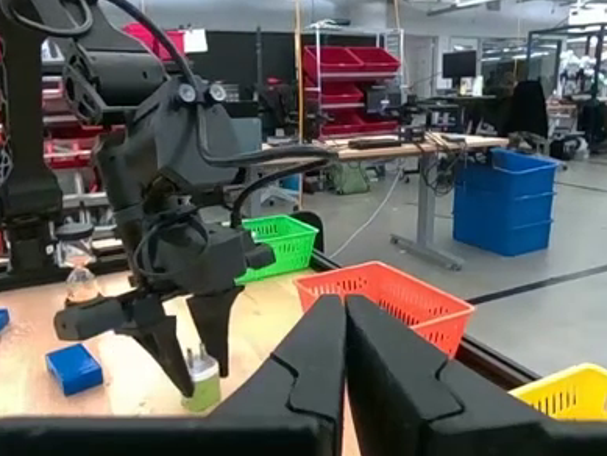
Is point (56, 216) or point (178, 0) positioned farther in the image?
point (178, 0)

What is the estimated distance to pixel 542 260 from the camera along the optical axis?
288.2cm

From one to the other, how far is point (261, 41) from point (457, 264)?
2131mm

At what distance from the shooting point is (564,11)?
4.879 meters

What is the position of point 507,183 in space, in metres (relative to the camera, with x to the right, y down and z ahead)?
(1.080, -0.235, 2.730)

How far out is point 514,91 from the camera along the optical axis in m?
4.508

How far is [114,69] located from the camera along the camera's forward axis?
1.223 ft

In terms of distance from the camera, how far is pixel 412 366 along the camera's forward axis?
0.242ft

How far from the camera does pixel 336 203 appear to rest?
13.150 feet

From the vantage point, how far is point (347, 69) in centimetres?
310.0

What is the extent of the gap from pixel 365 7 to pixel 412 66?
722 mm

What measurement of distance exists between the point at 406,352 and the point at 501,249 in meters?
3.023

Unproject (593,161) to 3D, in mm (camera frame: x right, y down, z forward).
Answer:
(3004, -687, 5338)

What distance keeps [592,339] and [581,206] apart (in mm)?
2128

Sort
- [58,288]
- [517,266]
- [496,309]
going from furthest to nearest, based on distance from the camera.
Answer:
[517,266], [496,309], [58,288]

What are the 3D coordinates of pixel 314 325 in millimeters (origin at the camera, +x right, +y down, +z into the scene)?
(2, 17, 89)

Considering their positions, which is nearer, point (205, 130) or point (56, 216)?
point (205, 130)

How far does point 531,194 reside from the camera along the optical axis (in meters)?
2.792

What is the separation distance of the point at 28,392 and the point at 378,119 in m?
2.664

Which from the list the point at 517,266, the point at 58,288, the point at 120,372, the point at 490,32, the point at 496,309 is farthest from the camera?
the point at 490,32

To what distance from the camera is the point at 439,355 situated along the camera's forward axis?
0.256 ft

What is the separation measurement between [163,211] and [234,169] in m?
0.075

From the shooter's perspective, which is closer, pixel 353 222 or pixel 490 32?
pixel 353 222
